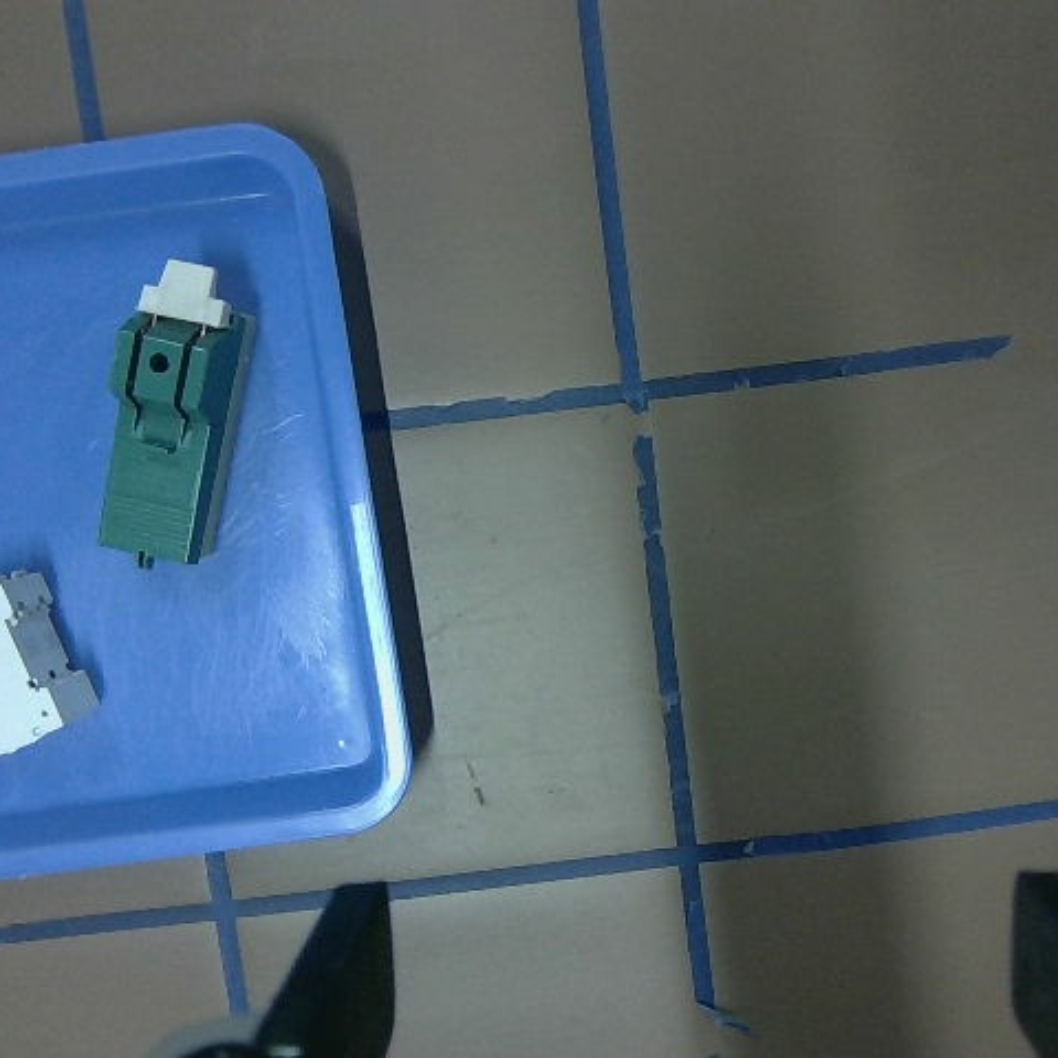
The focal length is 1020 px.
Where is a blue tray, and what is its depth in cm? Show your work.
Position in the image: (247, 726)
Opposite edges: (68, 149), (163, 857)
Size in pixels = sqrt((163 - 68)^2 + (857 - 149)^2) = 714 px
True size ≈ 33.5 cm
Depth = focal length * true size / size in pixels = 1020 * 33.5 / 714 = 47.9 cm
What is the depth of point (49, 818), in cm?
51.1
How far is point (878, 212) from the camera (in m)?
0.493
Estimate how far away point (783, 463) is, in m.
0.505
